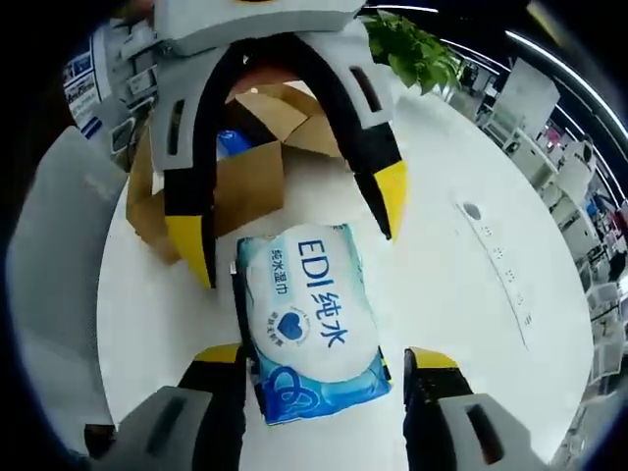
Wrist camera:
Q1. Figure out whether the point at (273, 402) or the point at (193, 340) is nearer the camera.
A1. That would be the point at (273, 402).

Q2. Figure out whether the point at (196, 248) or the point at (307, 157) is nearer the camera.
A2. That would be the point at (196, 248).

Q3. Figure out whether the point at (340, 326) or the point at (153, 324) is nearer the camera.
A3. That would be the point at (340, 326).

